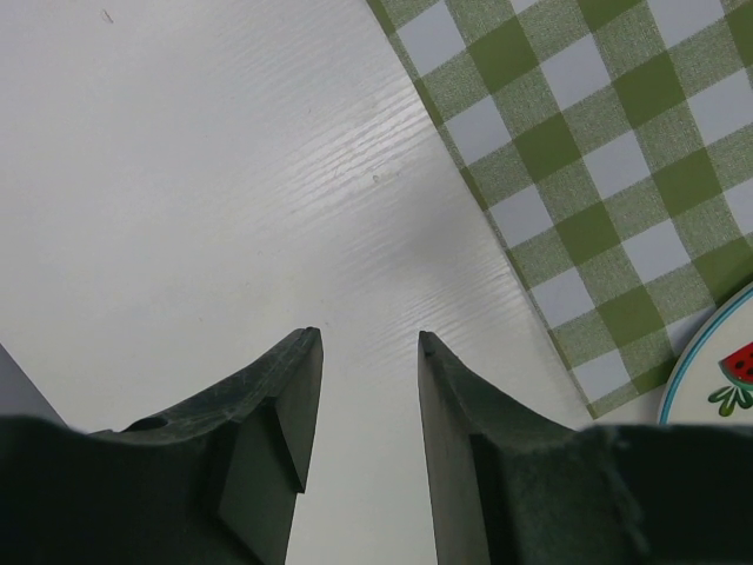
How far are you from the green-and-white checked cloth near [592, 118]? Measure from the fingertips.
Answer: 6.1 inches
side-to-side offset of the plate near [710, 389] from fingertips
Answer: Right: 7.0 inches
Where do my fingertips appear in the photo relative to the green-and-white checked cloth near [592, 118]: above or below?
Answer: Below
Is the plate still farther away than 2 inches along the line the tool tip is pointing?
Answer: No
